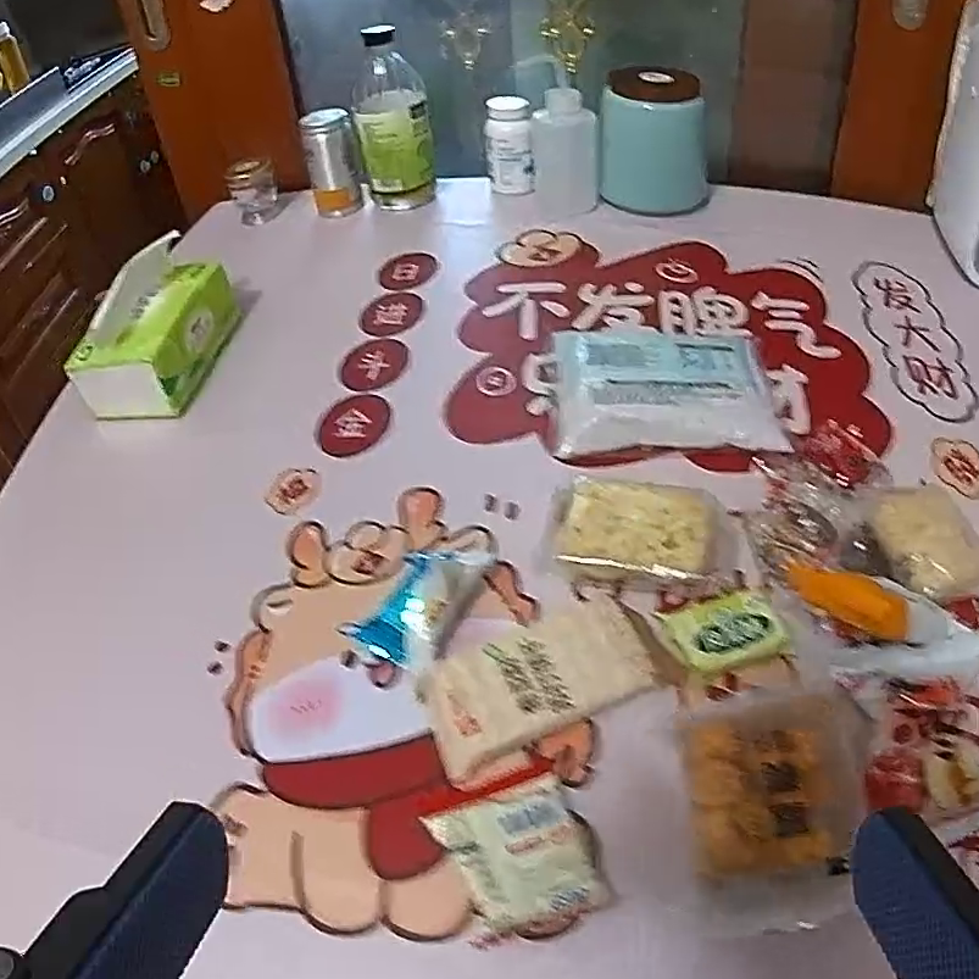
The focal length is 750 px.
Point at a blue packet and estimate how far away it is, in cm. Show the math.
Position in the image: (438, 584)
Edge pixels: (399, 578), (453, 628)
Size in the image = √((453 − 399)² + (628 − 578)²) = 74 px
Actual size ≈ 4.0 cm
Depth = focal length × actual size ÷ size in the image = 750 × 4.0 ÷ 74 = 40.5 cm
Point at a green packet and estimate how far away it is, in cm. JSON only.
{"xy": [735, 628], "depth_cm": 38.9}
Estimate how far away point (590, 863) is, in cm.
33.2
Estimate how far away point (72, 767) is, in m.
0.38
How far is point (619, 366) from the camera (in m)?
0.49
